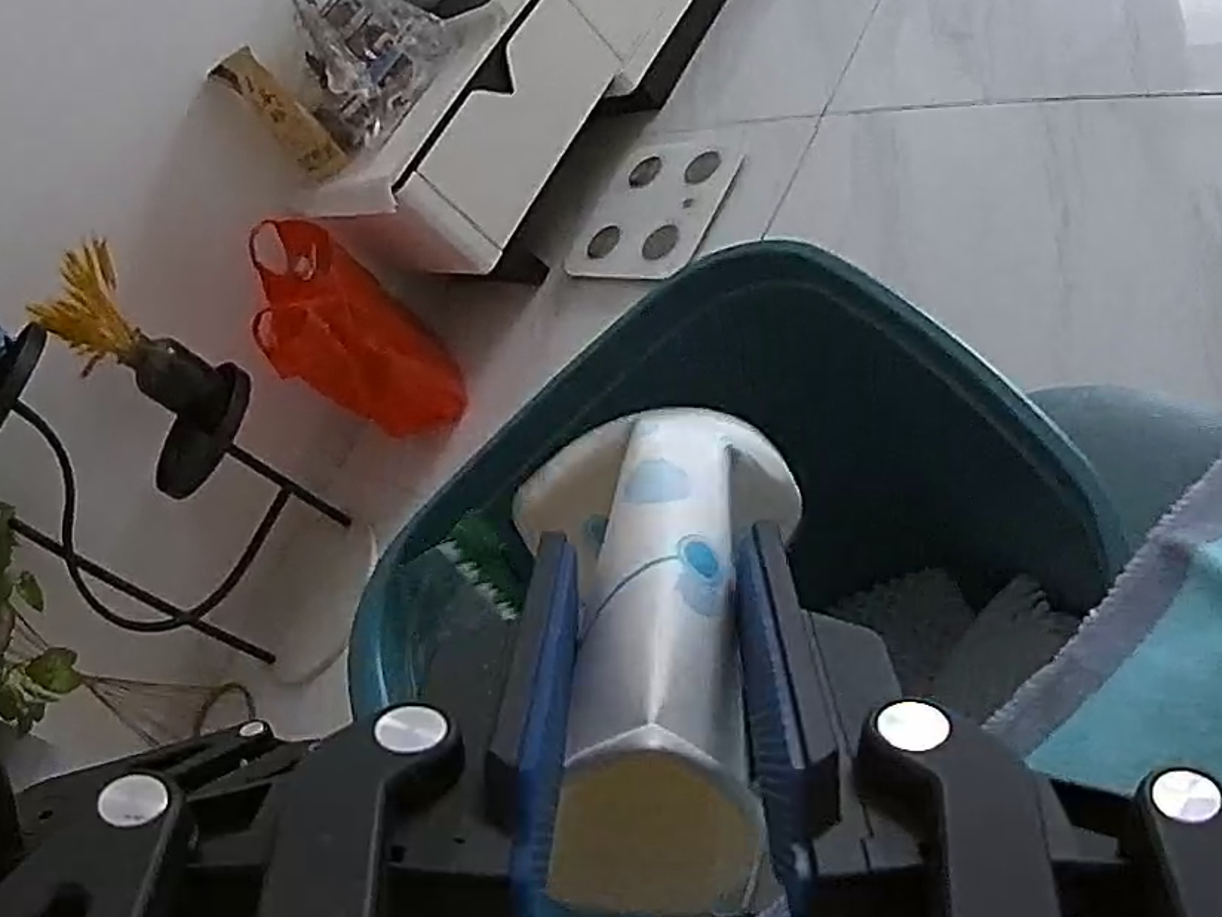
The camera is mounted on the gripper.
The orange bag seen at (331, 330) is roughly 0.2 m across.
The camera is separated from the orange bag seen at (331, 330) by 1.4 m.
